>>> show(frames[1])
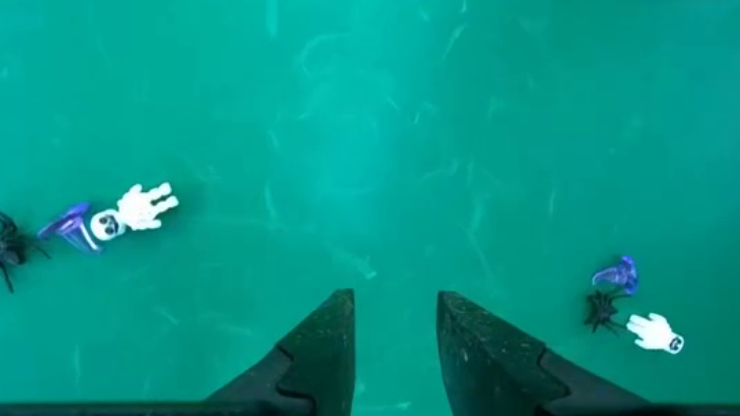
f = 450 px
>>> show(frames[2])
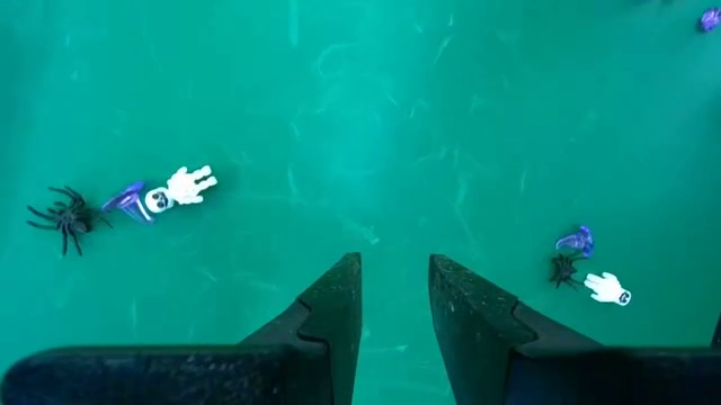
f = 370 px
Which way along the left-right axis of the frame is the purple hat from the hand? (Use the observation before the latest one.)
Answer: Right.
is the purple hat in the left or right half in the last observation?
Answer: Right.
